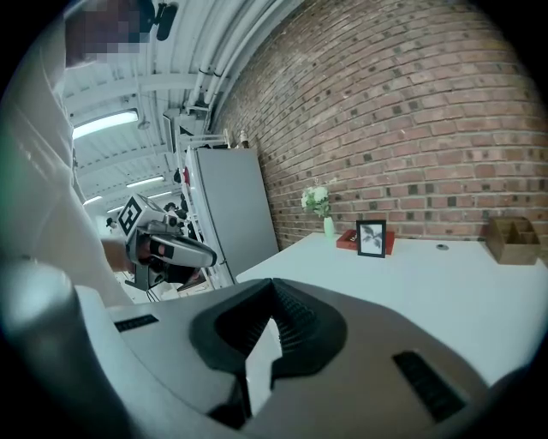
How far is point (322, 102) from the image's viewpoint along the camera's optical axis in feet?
1.874

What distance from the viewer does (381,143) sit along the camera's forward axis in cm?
44.2

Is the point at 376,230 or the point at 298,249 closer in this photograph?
the point at 376,230

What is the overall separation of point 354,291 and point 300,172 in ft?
2.466

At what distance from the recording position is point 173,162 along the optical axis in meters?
2.786

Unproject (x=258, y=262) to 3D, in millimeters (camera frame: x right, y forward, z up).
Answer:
(-139, 1043, -386)

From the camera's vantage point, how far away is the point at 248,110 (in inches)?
42.20

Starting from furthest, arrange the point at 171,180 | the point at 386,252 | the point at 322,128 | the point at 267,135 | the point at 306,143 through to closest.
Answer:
the point at 171,180
the point at 267,135
the point at 306,143
the point at 322,128
the point at 386,252

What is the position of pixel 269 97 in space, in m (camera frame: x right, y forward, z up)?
(-0.045, 0.833, 0.970)

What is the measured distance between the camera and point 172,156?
2.561 meters

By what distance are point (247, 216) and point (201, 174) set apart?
0.454 m

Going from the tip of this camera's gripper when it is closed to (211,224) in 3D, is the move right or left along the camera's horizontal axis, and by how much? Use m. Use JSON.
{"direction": "left", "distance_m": 0.426}

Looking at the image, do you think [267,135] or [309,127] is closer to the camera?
[309,127]

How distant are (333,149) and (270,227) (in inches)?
30.43

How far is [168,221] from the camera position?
0.208 m

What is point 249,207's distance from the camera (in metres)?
1.008

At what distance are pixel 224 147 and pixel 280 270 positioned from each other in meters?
0.932

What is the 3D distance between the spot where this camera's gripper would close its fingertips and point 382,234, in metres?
0.499

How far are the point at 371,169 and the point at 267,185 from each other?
84.3cm

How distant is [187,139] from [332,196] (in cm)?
158.3

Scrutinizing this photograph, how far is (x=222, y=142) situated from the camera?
1447 mm

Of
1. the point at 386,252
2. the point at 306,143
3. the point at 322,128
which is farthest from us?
the point at 306,143

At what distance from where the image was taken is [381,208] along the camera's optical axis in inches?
20.74

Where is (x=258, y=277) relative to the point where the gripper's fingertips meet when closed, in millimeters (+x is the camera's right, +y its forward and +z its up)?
(-64, 411, -205)

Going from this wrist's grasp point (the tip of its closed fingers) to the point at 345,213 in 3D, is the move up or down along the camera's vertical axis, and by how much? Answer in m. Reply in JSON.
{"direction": "up", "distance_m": 0.069}

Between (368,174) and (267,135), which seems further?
(267,135)

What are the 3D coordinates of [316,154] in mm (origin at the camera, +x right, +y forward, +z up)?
(252, 724, 376)
